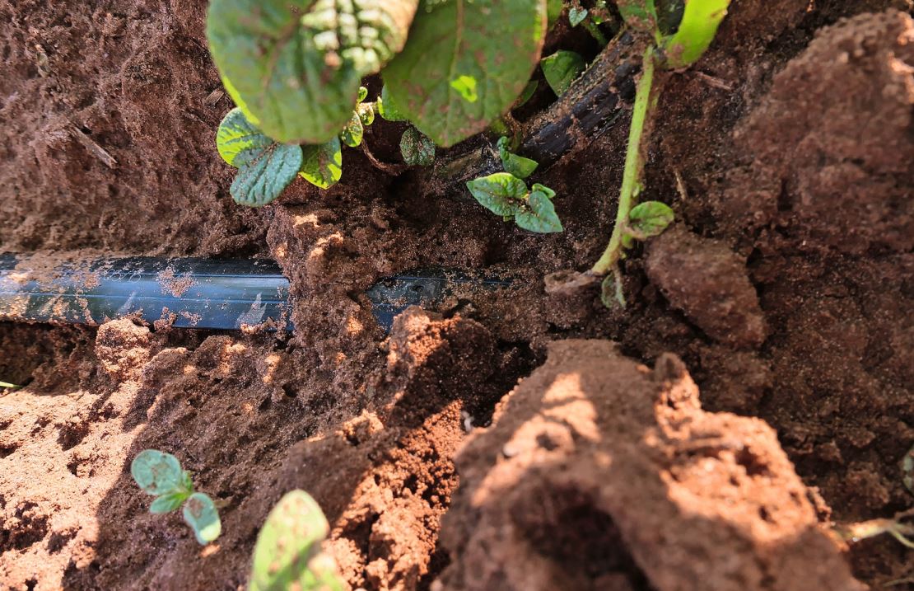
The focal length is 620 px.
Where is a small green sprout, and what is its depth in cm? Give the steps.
Location: (175, 492)
Edges: (138, 455), (218, 535)
Apparent size = sqrt((218 - 138)^2 + (535 - 455)^2) = 113 px
True size ≈ 3.0 cm
Distance = focal length * true size / apparent size = 620 * 3.0 / 113 = 16.5 cm
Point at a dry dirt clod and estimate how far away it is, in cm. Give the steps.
Location: (707, 286)
Edges: (656, 237), (763, 341)
Apparent size = sqrt((763 - 656)^2 + (341 - 237)^2) = 149 px
True size ≈ 3.8 cm
Distance = focal length * true size / apparent size = 620 * 3.8 / 149 = 15.8 cm
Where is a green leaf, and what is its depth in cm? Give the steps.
Location: (265, 174)
Edges: (233, 199), (300, 147)
Apparent size = sqrt((300 - 233)^2 + (199 - 147)^2) = 85 px
True size ≈ 2.8 cm
Distance = focal length * true size / apparent size = 620 * 2.8 / 85 = 20.4 cm
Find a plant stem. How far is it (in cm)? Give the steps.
Location: (631, 167)
Edges: (608, 272), (653, 47)
Apparent size = sqrt((653 - 608)^2 + (272 - 47)^2) = 229 px
True size ≈ 6.2 cm
Distance = focal length * true size / apparent size = 620 * 6.2 / 229 = 16.8 cm
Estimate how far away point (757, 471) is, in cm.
12.5
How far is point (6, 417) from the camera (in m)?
0.23
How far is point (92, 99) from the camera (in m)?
0.27
